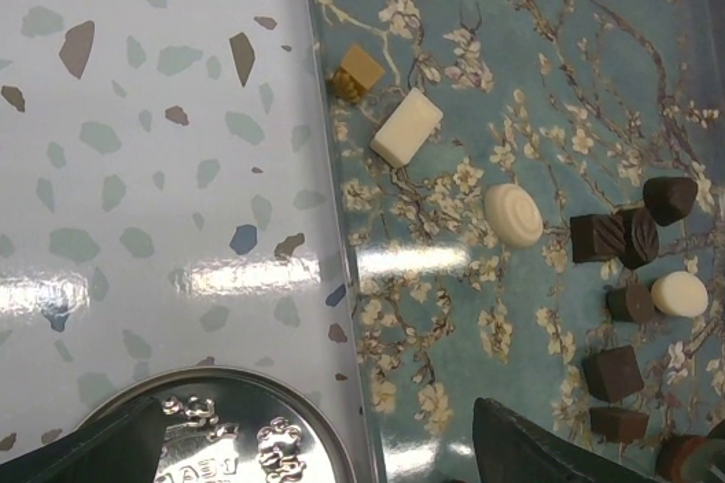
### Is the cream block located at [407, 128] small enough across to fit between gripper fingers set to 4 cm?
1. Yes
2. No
1

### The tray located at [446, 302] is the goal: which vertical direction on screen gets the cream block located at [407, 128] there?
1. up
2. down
2

